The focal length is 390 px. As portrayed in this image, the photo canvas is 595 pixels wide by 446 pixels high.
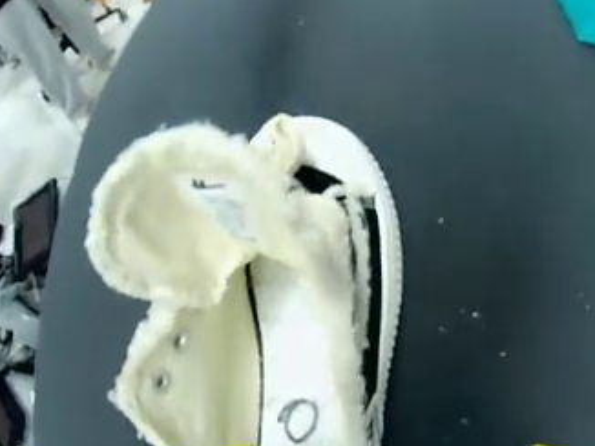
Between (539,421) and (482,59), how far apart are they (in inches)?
10.66

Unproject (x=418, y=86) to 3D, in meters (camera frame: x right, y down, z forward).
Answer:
(0.084, -0.106, 0.267)

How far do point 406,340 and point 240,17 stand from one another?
34.9cm

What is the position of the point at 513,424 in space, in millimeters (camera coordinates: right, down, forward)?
(118, 110, 166)

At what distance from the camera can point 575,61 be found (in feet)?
0.82

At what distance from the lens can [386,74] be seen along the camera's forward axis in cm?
27.9

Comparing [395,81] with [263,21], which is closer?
[395,81]

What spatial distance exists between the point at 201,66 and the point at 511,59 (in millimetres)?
271

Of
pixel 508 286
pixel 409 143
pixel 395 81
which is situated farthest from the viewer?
pixel 395 81

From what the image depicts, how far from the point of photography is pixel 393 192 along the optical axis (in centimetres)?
23.8

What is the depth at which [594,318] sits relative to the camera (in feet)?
0.57

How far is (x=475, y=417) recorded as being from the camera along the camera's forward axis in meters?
0.17

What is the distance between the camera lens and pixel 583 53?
0.826 feet

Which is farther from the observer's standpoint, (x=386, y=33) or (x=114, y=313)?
(x=386, y=33)

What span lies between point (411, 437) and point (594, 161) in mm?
228

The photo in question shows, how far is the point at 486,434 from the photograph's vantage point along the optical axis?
0.17 metres

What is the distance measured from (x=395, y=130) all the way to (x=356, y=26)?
0.13 m

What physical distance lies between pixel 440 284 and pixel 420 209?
49mm

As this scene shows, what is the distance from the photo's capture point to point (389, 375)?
0.20 metres

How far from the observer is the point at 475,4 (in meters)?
0.30

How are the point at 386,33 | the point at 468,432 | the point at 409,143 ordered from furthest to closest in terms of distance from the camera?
1. the point at 386,33
2. the point at 409,143
3. the point at 468,432

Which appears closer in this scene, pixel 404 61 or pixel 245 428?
pixel 245 428

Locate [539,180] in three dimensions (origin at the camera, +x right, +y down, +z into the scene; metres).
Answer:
(0.156, -0.035, 0.217)
